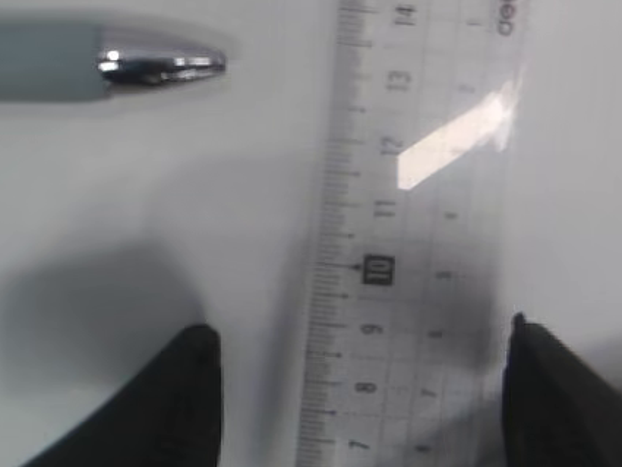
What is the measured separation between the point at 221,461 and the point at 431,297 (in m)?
0.046

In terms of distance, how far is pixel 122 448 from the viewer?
0.084 m

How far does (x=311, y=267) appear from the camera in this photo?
11.8 cm

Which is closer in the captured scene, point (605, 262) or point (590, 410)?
point (590, 410)

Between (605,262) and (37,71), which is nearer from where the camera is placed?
(37,71)

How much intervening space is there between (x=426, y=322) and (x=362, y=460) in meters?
0.028

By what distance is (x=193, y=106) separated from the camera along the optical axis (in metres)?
0.108

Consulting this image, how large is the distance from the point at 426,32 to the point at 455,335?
0.051 meters

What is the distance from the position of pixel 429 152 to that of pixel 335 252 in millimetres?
22

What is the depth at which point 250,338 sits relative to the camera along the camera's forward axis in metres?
0.121

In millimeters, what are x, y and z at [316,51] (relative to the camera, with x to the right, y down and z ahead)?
(1, -27, 107)

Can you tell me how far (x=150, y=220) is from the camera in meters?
0.113

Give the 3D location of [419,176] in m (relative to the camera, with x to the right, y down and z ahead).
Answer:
(0.017, -0.009, 0.114)

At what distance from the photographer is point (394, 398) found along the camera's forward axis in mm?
127

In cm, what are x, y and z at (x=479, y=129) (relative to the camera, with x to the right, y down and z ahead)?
(2.7, -1.6, 11.2)

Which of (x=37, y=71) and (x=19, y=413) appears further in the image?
(x=19, y=413)

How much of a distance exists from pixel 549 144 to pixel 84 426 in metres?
0.079

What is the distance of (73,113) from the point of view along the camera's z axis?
107mm

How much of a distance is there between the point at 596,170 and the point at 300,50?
0.052 metres

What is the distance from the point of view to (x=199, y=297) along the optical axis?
4.64 inches

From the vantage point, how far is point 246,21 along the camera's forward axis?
104 millimetres
